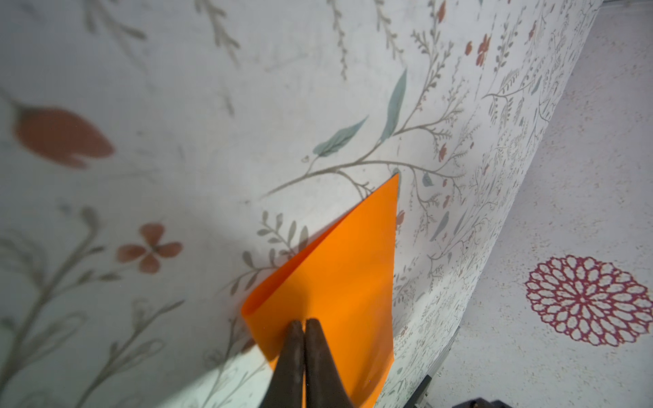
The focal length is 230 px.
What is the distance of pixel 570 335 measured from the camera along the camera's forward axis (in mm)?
495

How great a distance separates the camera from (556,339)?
0.511 m

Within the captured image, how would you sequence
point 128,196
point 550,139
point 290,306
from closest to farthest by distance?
point 128,196
point 290,306
point 550,139

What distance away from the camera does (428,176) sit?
150mm

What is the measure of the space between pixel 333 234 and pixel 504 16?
6.86 inches

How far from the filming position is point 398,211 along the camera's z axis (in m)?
0.138

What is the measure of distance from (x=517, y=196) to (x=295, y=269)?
26.73 inches

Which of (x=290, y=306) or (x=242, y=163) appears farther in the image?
(x=290, y=306)

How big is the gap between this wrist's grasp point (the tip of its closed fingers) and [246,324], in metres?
0.025

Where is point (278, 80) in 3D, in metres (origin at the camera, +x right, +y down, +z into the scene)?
(-0.008, -0.031, 0.062)

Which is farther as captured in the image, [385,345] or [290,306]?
[385,345]

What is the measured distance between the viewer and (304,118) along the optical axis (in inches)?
2.80

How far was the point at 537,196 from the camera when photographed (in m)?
0.518

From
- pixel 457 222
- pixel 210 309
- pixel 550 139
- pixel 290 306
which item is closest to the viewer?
pixel 210 309

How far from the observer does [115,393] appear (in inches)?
2.40

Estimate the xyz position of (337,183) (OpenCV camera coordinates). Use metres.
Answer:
(0.012, -0.007, 0.091)

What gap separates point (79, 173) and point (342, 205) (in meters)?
0.081

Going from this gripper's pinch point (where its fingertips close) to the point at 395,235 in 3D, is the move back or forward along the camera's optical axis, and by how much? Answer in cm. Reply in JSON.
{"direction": "forward", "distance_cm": 4.9}

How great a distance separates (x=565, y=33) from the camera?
0.277m

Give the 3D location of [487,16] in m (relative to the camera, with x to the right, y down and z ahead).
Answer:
(0.104, -0.100, 0.130)

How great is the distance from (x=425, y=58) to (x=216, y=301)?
0.126 m

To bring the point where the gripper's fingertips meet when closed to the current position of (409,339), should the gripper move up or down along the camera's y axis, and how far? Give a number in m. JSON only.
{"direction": "down", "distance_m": 0.103}

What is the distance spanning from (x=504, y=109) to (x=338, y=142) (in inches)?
8.89

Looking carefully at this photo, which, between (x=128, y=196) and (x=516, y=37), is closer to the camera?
(x=128, y=196)

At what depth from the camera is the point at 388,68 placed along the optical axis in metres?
0.089

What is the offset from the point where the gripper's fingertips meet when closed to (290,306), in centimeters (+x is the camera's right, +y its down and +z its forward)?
(-0.6, -1.0, 0.0)

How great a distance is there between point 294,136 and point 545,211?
2.286 ft
